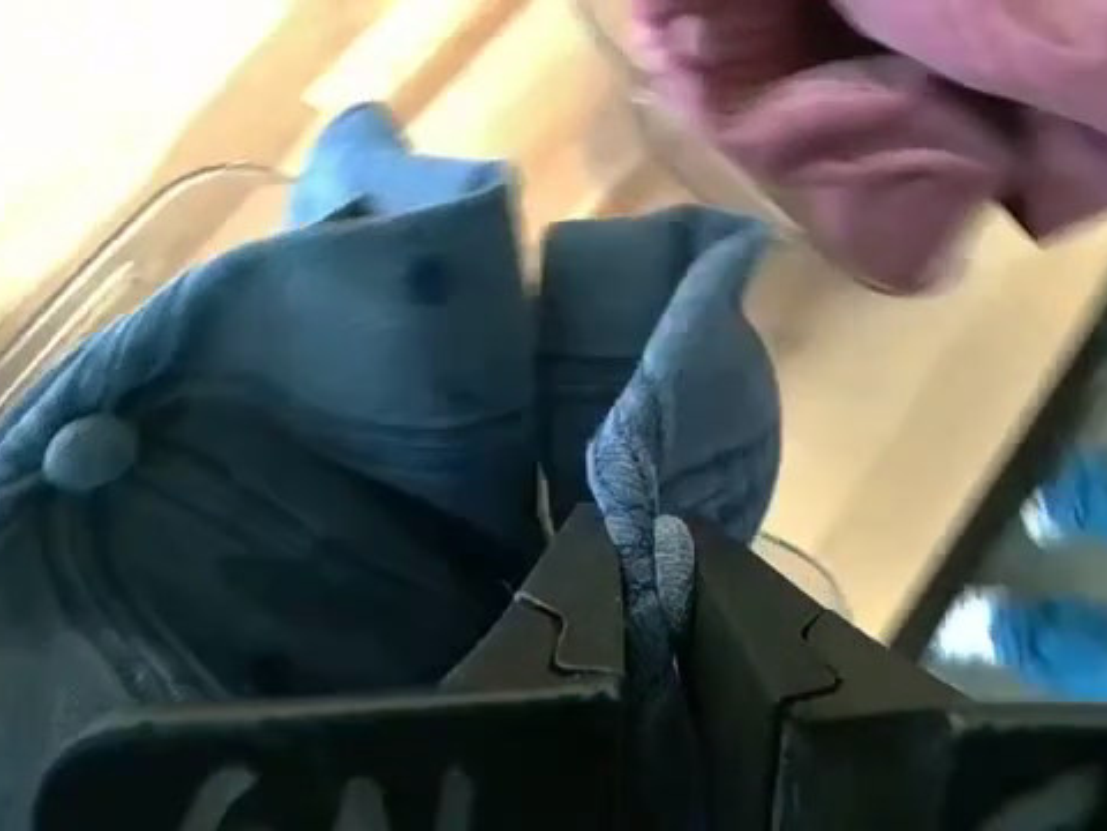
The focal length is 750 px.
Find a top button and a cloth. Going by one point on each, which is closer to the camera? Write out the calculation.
Top button: pixel (91, 458), depth ≈ 14.0 cm
Cloth: pixel (909, 111), depth ≈ 22.4 cm
Comparison: 14.0 < 22.4
Closer to the camera: top button
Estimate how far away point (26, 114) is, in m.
0.319
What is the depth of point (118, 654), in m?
0.138
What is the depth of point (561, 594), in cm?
7.8
